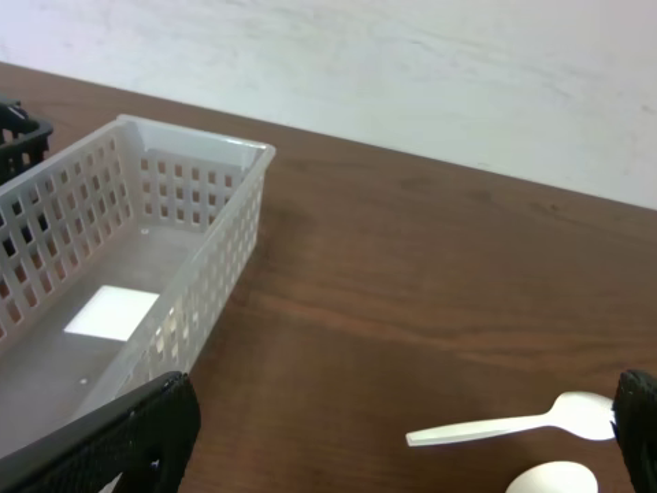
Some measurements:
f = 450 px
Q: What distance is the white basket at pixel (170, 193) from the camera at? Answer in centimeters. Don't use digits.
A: Thirty-six centimetres
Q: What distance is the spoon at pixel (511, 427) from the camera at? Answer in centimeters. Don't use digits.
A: Twenty-nine centimetres
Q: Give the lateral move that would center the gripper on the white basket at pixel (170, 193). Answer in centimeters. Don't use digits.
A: Nineteen centimetres to the left
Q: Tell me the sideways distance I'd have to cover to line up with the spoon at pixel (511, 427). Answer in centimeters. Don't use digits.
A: Seven centimetres to the right
